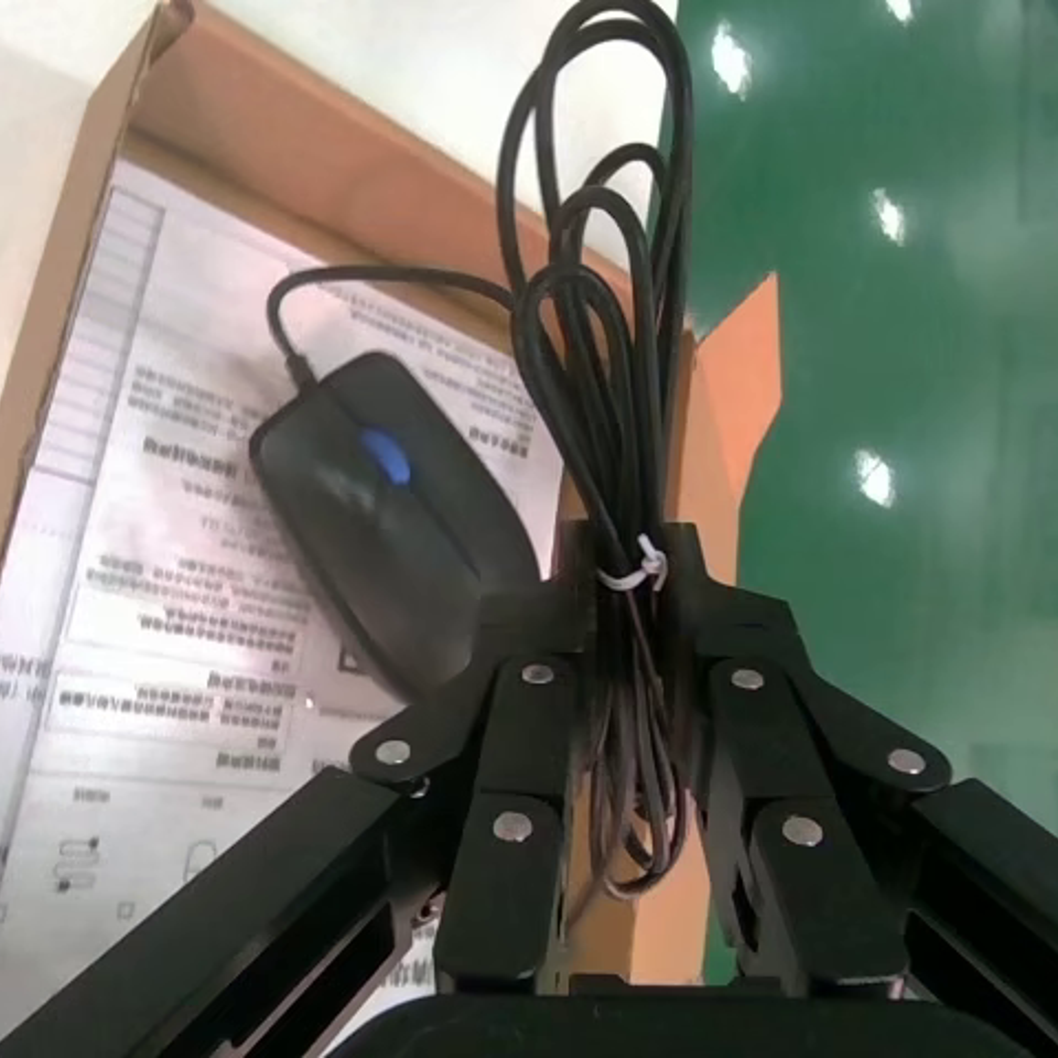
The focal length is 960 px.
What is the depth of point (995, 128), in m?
2.277
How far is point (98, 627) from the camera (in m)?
0.230
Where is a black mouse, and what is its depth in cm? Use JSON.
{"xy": [395, 516], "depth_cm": 26.2}
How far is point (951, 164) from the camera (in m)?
2.121
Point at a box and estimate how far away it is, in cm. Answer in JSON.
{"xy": [208, 104], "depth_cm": 23.1}
